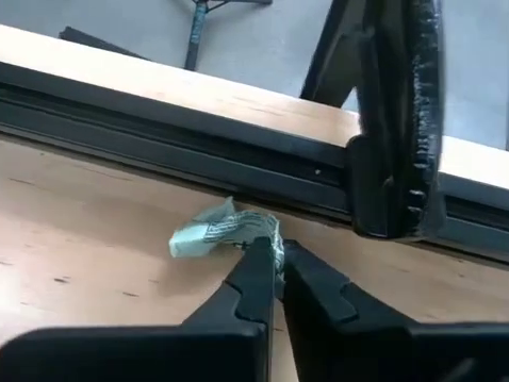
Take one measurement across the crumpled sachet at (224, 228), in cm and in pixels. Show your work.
True size: about 2.9 cm
Edge pixels: (183, 226), (279, 232)
Size in pixels = sqrt((279 - 183)^2 + (232 - 226)^2) = 96 px
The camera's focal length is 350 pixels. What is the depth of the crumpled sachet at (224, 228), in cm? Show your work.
Distance from the camera = focal length * true size / size in pixels = 350 * 2.9 / 96 = 10.6 cm
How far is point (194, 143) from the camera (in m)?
0.106
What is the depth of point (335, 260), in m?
0.110
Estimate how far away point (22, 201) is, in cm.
11.5
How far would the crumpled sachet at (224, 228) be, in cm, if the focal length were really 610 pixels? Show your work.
Distance from the camera = focal length * true size / size in pixels = 610 * 2.9 / 96 = 18.4 cm
